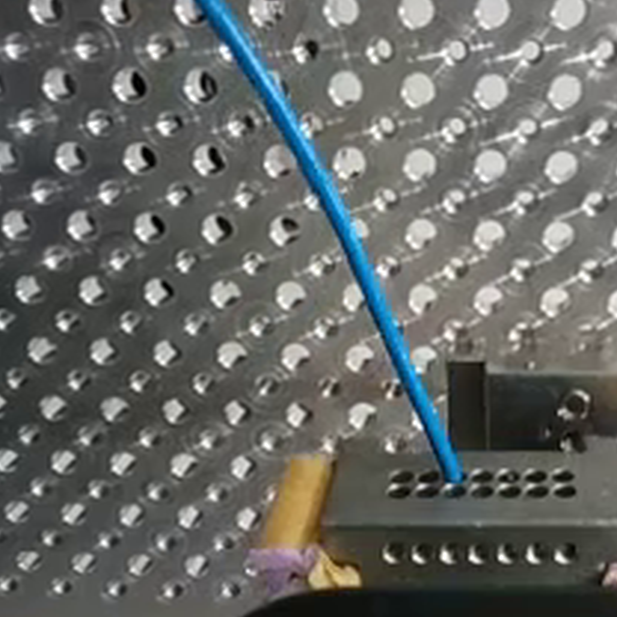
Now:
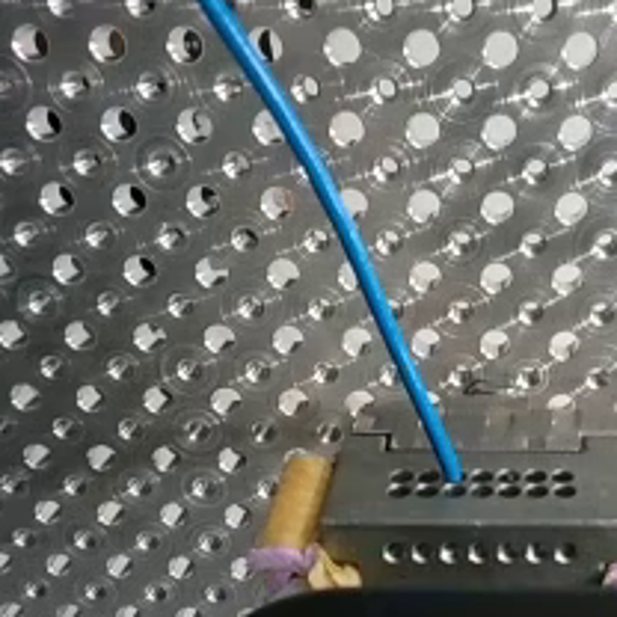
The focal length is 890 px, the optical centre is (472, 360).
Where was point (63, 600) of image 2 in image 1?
[79, 549]
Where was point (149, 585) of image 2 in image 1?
[160, 534]
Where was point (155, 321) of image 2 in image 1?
[165, 278]
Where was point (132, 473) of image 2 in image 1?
[143, 424]
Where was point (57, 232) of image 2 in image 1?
[72, 192]
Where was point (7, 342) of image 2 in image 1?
[25, 298]
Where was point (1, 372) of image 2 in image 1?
[20, 326]
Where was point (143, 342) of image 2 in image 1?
[154, 298]
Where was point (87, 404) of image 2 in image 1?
[100, 357]
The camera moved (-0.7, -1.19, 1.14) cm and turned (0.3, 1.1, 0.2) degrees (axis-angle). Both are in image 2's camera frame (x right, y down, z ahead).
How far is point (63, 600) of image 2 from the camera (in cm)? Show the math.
In image 1: (79, 549)
Lens distortion: small
Corrected for the turn = (79, 549) rotated by (-0.3, -1.1, -0.2) degrees = (59, 557)
Parallax in y = 557 - 600 = -43 px
Pixels from centre = 557 - 360 = 197 px
Depth = (focal length × move down - pixels from centre × move ahead) / parallax = (890 × (-1.19) - 197 × 1.14) / (-43) = (-1059.1 - 224.58) / (-43) = -1283.68 / (-43) = 29.9 cm
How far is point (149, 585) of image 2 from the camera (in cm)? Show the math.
In image 1: (160, 534)
Lens distortion: small
Corrected for the turn = (160, 534) rotated by (-0.3, -1.1, -0.2) degrees = (141, 541)
Parallax in y = 541 - 585 = -44 px
Pixels from centre = 541 - 360 = 181 px
Depth = (focal length × move down - pixels from centre × move ahead) / parallax = (890 × (-1.19) - 181 × 1.14) / (-44) = (-1059.1 - 206.34) / (-44) = -1265.44 / (-44) = 28.8 cm
